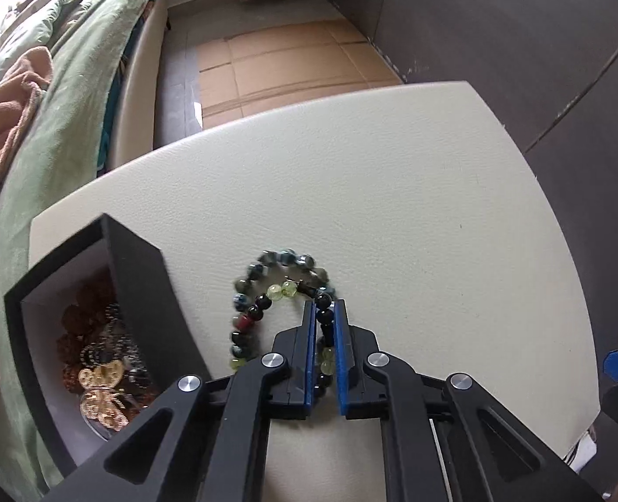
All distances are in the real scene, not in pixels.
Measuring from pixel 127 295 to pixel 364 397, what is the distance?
0.092 meters

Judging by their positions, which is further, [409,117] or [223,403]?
[409,117]

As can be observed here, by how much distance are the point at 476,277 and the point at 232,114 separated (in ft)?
2.618

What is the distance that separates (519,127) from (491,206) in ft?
1.636

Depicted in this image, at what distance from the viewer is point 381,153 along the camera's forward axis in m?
0.167

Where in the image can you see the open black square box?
[142,293]

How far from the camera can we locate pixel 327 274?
146 millimetres

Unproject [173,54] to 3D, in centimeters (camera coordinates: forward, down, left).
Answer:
(82.9, -84.2, 60.5)

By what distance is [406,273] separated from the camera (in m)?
0.147

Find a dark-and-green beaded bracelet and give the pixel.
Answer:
(278, 306)

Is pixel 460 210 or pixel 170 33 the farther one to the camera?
pixel 170 33

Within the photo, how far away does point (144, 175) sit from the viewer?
161 mm

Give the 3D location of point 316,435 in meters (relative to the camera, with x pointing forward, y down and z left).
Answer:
(0.123, 0.101, -0.003)

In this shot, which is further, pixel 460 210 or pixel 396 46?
pixel 396 46

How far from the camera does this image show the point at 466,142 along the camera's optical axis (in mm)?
171

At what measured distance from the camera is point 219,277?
14.5 cm

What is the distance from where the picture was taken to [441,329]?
0.139 m

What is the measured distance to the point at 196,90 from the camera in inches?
29.84

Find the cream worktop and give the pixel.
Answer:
[410,205]

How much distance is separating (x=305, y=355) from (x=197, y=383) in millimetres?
37
